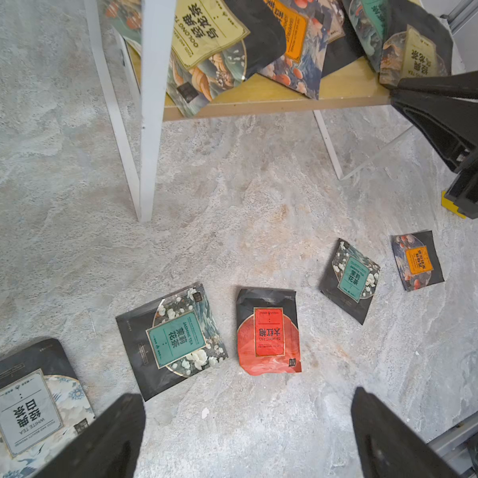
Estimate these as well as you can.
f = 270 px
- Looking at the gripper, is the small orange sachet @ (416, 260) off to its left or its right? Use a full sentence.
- Compared with the jaws, the small orange sachet @ (416, 260) is off to the right.
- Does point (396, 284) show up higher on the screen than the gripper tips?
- Yes.
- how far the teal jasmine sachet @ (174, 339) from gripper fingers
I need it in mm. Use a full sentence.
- The gap between the jaw tips and the teal jasmine sachet @ (174, 339) is about 187 mm.
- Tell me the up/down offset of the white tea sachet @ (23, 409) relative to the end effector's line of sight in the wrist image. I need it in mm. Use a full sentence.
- In the end effector frame, the vertical misalignment between the approach axis and the white tea sachet @ (23, 409) is 117 mm down.
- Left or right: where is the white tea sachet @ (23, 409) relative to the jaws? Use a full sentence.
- To line up with the white tea sachet @ (23, 409), the gripper must shift left.
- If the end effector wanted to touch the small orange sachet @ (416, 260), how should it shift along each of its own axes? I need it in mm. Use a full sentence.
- In the gripper's frame, the offset from the fingertips to the small orange sachet @ (416, 260) is 256 mm right, 109 mm down and 296 mm forward.
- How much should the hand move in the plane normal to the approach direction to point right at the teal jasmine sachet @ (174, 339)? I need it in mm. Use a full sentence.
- The in-plane displacement from the gripper axis to the teal jasmine sachet @ (174, 339) amounts to 75 mm left and 104 mm down.
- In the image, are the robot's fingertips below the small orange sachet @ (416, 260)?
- Yes.
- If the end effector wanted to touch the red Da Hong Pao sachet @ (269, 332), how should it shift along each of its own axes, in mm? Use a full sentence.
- In the end effector's own frame, reaching the red Da Hong Pao sachet @ (269, 332) takes a move of 22 mm right, 122 mm down and 166 mm forward.
